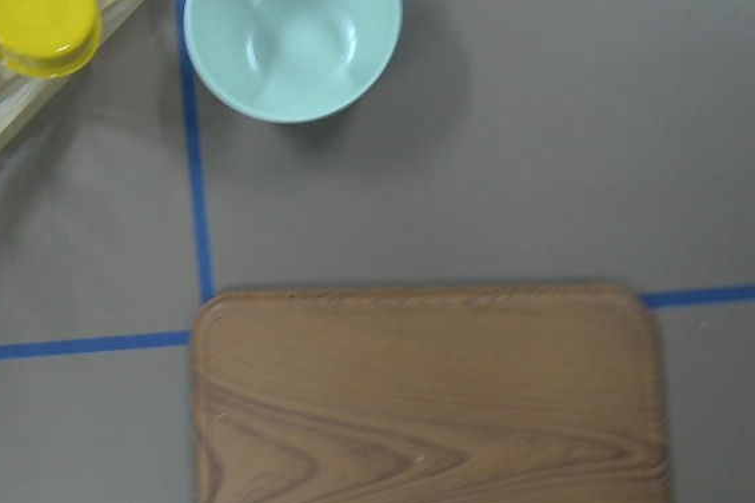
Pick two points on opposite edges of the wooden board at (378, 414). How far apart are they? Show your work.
Actual size ≈ 29.8 cm
Edge pixels: (196, 414), (663, 414)
Apparent size = 663 - 196 = 467 px
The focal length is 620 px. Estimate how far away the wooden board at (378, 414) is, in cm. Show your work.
Depth = focal length * actual size / apparent size = 620 * 29.8 / 467 = 39.6 cm
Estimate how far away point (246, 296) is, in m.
0.42
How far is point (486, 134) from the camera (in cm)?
41.8
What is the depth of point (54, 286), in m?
0.45
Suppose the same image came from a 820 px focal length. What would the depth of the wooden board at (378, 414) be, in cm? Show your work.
Depth = focal length * actual size / apparent size = 820 * 29.8 / 467 = 52.3 cm
